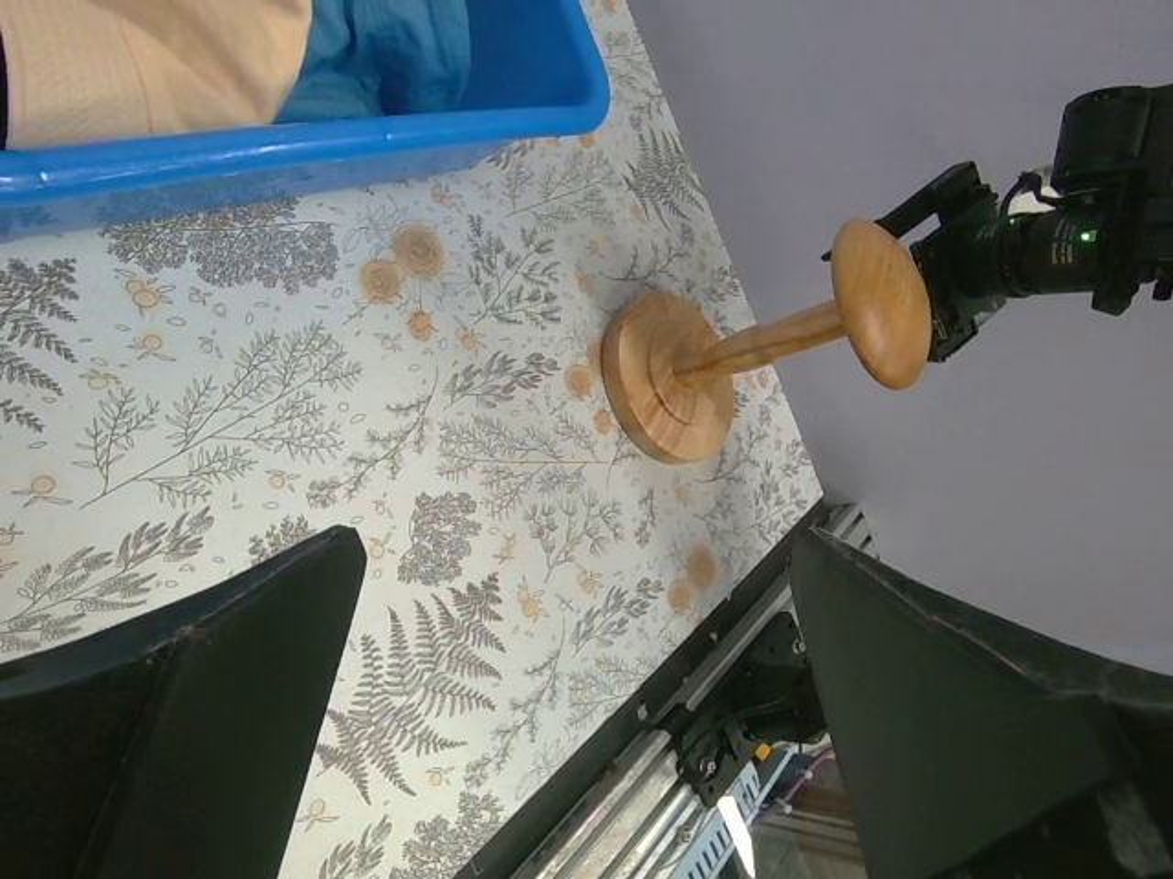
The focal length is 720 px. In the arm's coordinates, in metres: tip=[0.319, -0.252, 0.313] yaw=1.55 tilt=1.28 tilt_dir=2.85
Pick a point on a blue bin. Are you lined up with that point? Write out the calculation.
Blue bin: at (539, 74)
Where the gripper would land if lowered straight down: (181, 613)
Gap right in the image: about 0.138 m
Gap up in the image: about 0.360 m
Image right, in the arm's axes = (cos(yaw), sin(yaw)) = (cos(1.55), sin(1.55)) = (0.021, 1.000)
Image up, in the arm's axes = (-sin(yaw), cos(yaw)) = (-1.000, 0.021)
Move = gap right * image right + gap up * image up = 0.138 * (0.021, 1.000) + 0.360 * (-1.000, 0.021) = (-0.357, 0.146) m
Target = tip + move = (0.319, -0.252) + (-0.357, 0.146) = (-0.038, -0.106) m
Length of the move = sqrt((-0.357)^2 + 0.146^2) = 0.386 m
Lined up (within 0.02 m)? 0.386 >= 0.02, so no
